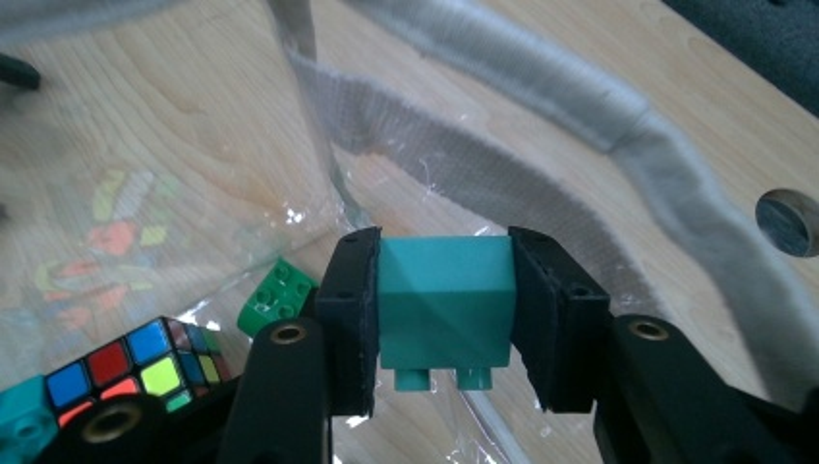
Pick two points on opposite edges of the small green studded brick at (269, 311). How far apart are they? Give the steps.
Actual size: about 4.8 cm
Edges: (249, 337), (302, 270)
Size in pixels = sqrt((302 - 249)^2 + (337 - 270)^2) = 85 px
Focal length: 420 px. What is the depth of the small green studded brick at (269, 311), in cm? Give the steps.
Distance from the camera = focal length * actual size / size in pixels = 420 * 4.8 / 85 = 23.7 cm
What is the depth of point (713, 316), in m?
0.26
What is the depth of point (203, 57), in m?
0.31
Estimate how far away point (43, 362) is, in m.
0.24
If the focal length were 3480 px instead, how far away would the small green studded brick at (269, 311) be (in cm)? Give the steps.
Distance from the camera = focal length * actual size / size in pixels = 3480 * 4.8 / 85 = 196.5 cm
